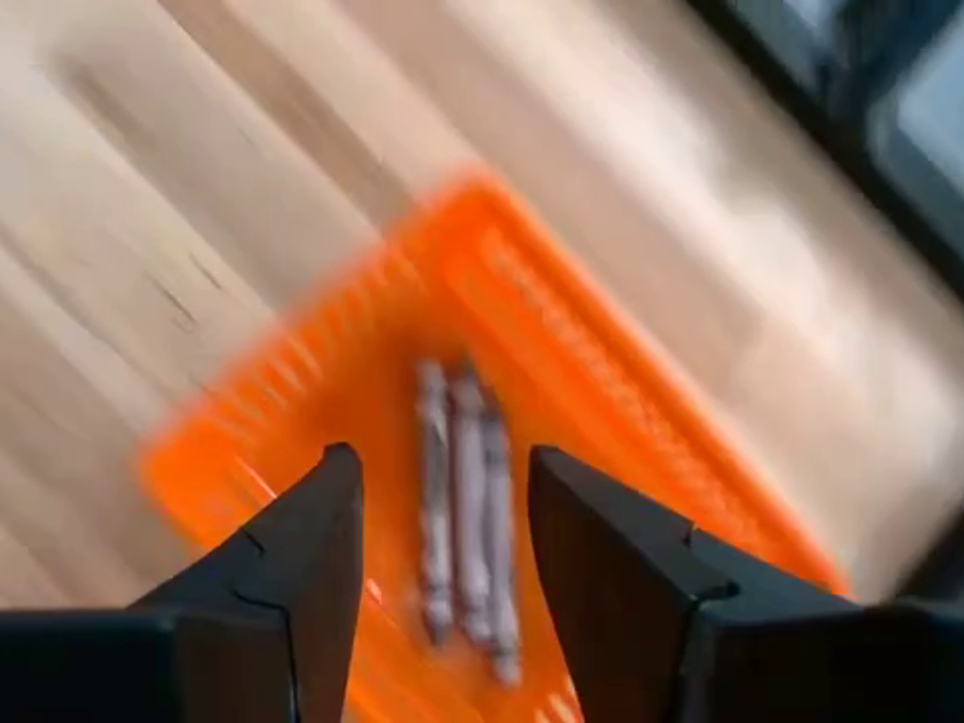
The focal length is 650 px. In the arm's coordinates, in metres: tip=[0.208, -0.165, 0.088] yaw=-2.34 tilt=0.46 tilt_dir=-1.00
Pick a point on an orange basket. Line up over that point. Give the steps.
Orange basket: pixel (583, 382)
Going straight down, the gripper lands at: (392, 446)
Gap right in the picture ≈ 0.054 m
Gap up in the picture ≈ 0.020 m
Picture right, in the arm's axes = (cos(yaw), sin(yaw)) = (cos(-2.34), sin(-2.34)) = (-0.696, -0.718)
Picture up, in the arm's axes = (-sin(yaw), cos(yaw)) = (0.718, -0.696)
Move = gap right × picture right + gap up × picture up = 0.054 × (-0.696, -0.718) + 0.020 × (0.718, -0.696) = (-0.023, -0.053) m
Target = tip + move = (0.208, -0.165) + (-0.023, -0.053) = (0.185, -0.218) m
Distance to move = √((-0.023)² + (-0.053)²) = 0.058 m
Lined up to begin with (within 0.02 m)? 0.058 ≥ 0.02, so no
